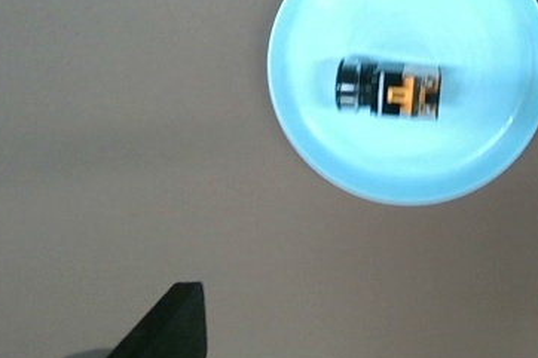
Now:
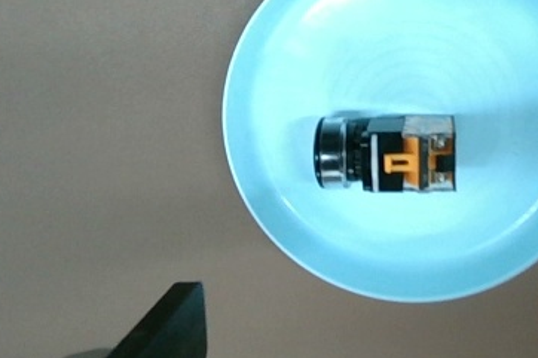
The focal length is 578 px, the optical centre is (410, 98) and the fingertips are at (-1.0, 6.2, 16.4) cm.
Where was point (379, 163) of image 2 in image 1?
[383, 94]
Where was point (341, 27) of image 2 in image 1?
out of view
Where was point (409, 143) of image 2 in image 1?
[407, 82]
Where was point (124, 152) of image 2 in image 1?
[185, 74]
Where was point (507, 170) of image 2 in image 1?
[476, 109]
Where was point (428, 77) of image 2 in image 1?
[424, 35]
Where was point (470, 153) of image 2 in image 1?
[450, 94]
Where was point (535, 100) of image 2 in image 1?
[501, 59]
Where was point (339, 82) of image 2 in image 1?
[357, 33]
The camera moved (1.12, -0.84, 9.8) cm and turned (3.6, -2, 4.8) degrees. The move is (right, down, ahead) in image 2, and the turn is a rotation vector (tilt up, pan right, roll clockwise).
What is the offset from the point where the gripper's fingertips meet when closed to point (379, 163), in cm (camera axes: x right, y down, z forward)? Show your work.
Same point in image 1: (383, 94)
Lens distortion: small
With the camera's turn undone = (383, 94) rotated by (-3.6, 2, -4.8) degrees = (404, 132)
Parallax in y = 132 − 163 = -31 px
Pixels from centre = 132 − 98 = 34 px
Depth = (focal length × move down − pixels from centre × move ahead) ÷ parallax = (578 × (-0.84) − 34 × 9.8) ÷ (-31) = (-485.52 − 333.2) ÷ (-31) = -818.72 ÷ (-31) = 26.4 cm
Right of the camera = (x − centre x) × depth ÷ focal length = (379 − 410) × 26.4 ÷ 578 = -1.4 cm
Down from the camera = (y − centre y) × depth ÷ focal length = (163 − 98) × 26.4 ÷ 578 = 3.0 cm
From the fingertips = (right, down, depth) − fingertips = (-1.4, 3.0, 26.4) − (-1.0, 6.2, 16.4) = (-0.4, -3.2, 10.0) cm
Between the fingers? no
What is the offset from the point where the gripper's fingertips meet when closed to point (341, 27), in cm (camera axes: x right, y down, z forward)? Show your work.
Same point in image 1: out of view, so can't triangulate
Estimated depth ≈ 27.9 cm
Right of the camera = (x − centre x) × depth ÷ focal length = (341 − 410) × 27.9 ÷ 578 = -3.3 cm
Down from the camera = (y − centre y) × depth ÷ focal length = (27 − 98) × 27.9 ÷ 578 = -3.4 cm
From the fingertips = (right, down, depth) − fingertips = (-3.3, -3.4, 27.9) − (-1.0, 6.2, 16.4) = (-2.3, -9.6, 11.5) cm
Between the fingers? no
